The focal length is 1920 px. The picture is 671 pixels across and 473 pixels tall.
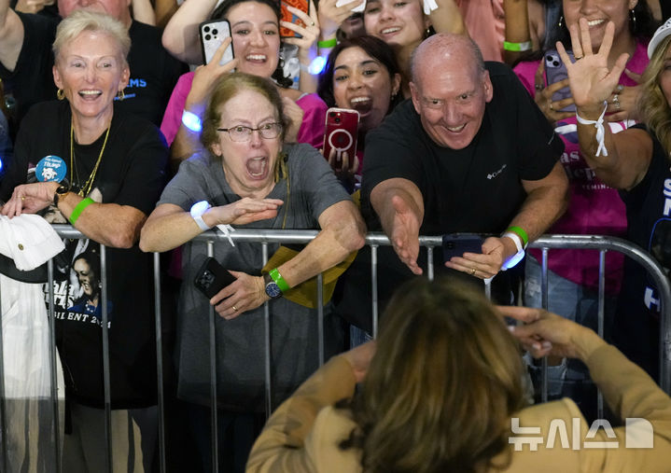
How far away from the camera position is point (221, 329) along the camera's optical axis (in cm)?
747

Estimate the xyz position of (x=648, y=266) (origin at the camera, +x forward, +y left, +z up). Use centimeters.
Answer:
(670, -109, -10)

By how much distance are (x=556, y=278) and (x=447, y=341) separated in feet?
12.8

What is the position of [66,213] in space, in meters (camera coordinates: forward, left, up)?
(7.57, 1.06, 0.09)

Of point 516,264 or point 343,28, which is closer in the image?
point 516,264

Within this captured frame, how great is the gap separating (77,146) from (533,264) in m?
1.98

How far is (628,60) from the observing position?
8.62 m

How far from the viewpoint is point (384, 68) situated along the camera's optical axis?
8.94 metres

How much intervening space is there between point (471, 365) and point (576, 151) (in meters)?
4.22

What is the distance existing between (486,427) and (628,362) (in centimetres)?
78

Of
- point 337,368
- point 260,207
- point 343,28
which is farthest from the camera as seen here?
point 343,28

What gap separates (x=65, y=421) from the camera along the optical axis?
7934 mm

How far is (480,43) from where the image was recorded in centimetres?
979

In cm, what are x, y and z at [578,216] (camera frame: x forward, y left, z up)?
(824, -104, 8)

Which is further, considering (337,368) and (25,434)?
(25,434)

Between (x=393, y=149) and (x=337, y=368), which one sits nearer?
(x=337, y=368)

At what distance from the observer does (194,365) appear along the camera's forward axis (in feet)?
24.8

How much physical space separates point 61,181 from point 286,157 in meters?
0.99

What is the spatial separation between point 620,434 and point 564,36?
174 inches

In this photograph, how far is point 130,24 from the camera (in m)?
9.73

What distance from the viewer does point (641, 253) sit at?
265 inches

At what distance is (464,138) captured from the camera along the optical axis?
7.43 metres

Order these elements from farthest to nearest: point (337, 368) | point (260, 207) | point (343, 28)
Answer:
1. point (343, 28)
2. point (260, 207)
3. point (337, 368)
